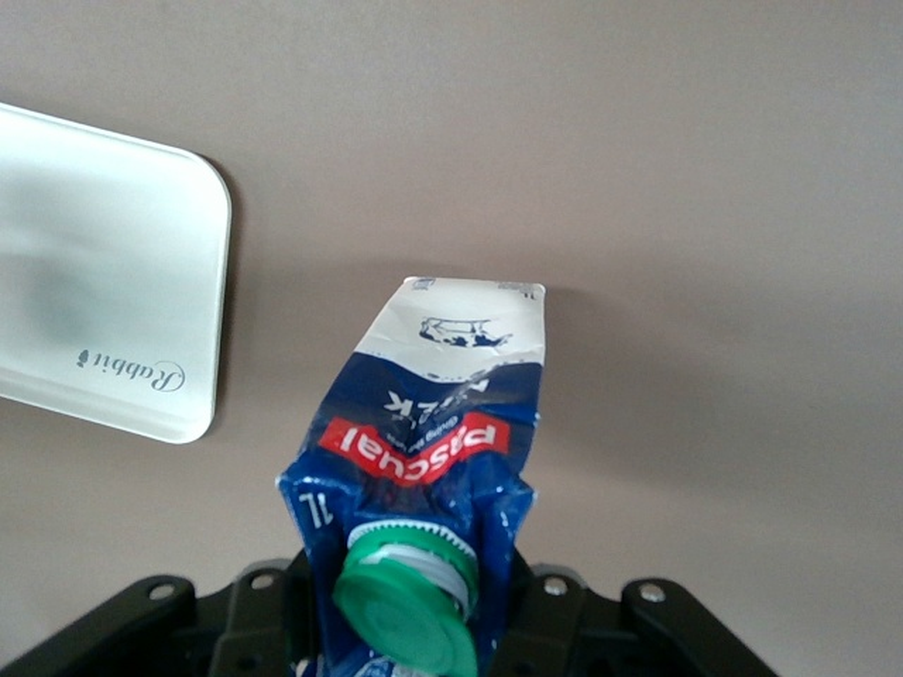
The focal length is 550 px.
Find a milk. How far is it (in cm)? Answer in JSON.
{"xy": [431, 423], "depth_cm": 15.8}
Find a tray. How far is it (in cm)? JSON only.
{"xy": [100, 282], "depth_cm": 39.0}
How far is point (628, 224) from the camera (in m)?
0.34
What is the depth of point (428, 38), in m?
0.31
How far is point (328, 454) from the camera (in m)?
0.13
